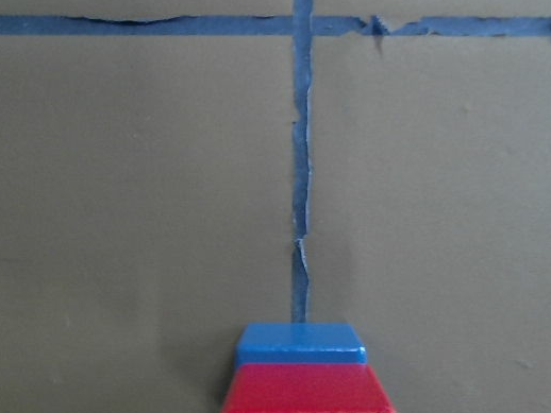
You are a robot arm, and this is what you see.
* **farther from viewpoint pixel (260, 388) vs pixel (120, 361):** pixel (120, 361)
* **distance camera to pixel (3, 279) (mm):** 255
* **pixel (311, 230) depth (mm):** 253
